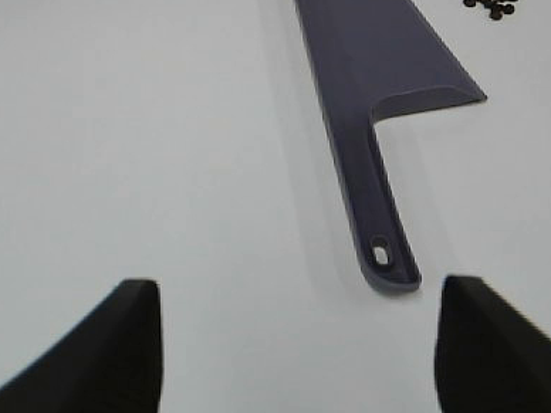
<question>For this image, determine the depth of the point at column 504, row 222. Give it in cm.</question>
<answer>43.3cm.</answer>
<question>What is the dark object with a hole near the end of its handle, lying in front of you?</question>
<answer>It looks like a dustpan.</answer>
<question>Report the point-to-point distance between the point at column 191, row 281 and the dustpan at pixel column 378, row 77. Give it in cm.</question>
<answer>20.7cm.</answer>
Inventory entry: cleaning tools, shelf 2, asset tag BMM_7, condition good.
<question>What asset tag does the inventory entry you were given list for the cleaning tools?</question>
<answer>The asset tag listed is BMM_7.</answer>
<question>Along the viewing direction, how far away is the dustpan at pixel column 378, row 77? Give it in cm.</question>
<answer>51.2cm.</answer>
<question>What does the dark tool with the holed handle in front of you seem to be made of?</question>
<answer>It seems to be made of plastic.</answer>
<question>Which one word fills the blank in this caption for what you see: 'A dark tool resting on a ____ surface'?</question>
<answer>White</answer>
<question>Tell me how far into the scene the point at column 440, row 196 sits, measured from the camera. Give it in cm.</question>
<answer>44.9cm.</answer>
